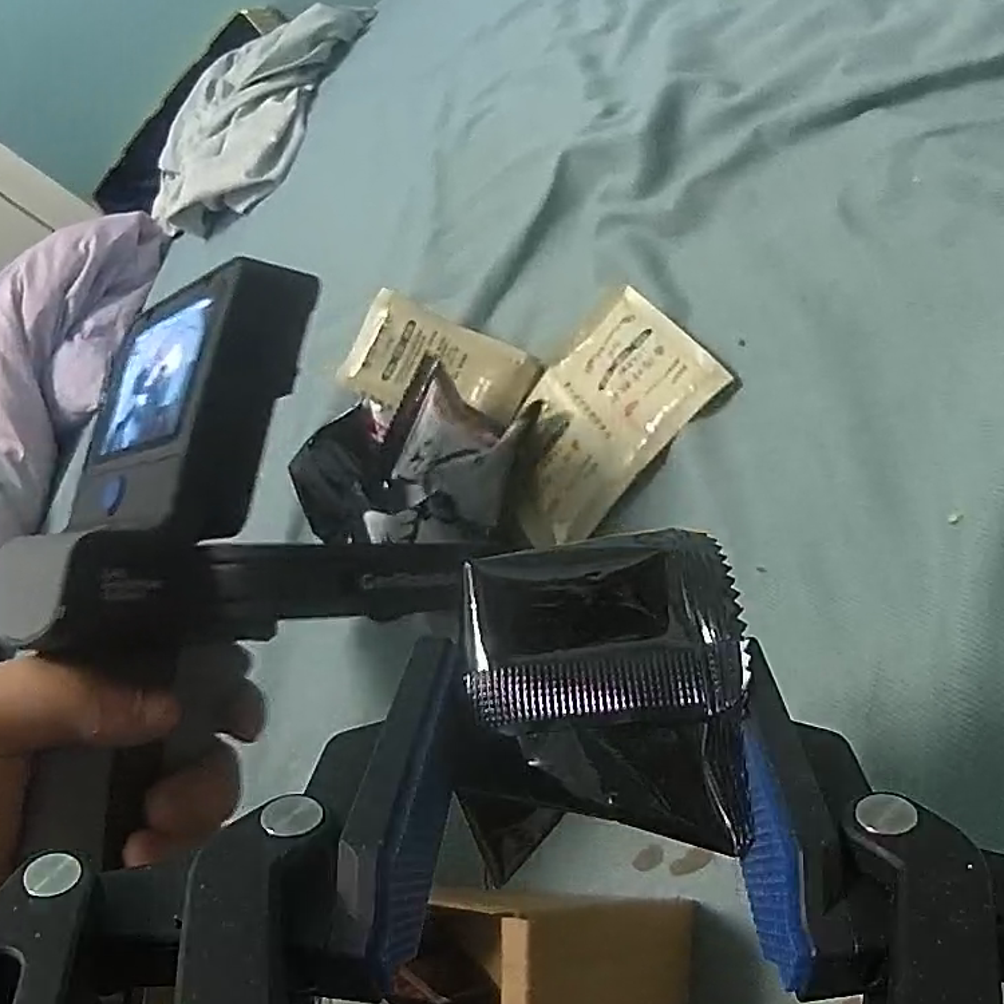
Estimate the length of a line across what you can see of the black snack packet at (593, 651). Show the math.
Physical size ≈ 4.1 cm
Edge pixels: (582, 543), (612, 820)
Size in pixels = √((612 − 582)² + (820 − 543)²) = 279 px
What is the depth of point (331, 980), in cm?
6.2
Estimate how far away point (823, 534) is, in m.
0.23
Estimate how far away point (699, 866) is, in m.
0.21
